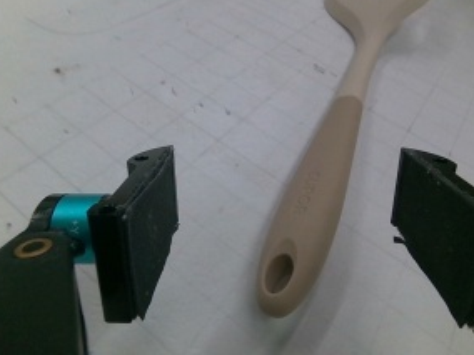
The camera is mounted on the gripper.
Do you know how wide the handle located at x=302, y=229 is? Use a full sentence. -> The width across the handle located at x=302, y=229 works out to 2.2 cm.
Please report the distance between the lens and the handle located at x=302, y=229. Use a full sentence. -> The camera sees the handle located at x=302, y=229 at a depth of 12.9 cm.
